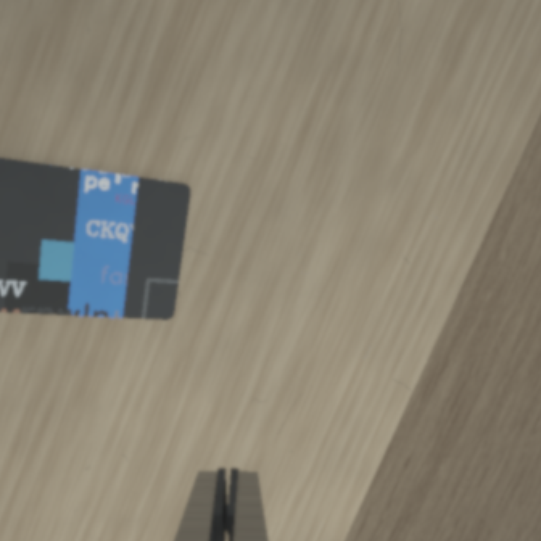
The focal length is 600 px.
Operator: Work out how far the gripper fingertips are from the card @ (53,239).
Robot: From the end effector fingertips to the card @ (53,239) it is 11.1 centimeters.
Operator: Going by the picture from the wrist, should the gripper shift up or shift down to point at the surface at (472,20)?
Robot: For the fingers to point right at the surface at (472,20), the wrist-cam view says move up.
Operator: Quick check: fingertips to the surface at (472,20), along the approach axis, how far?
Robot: The approach-axis offset between the TCP and the surface at (472,20) is 15.5 centimeters.
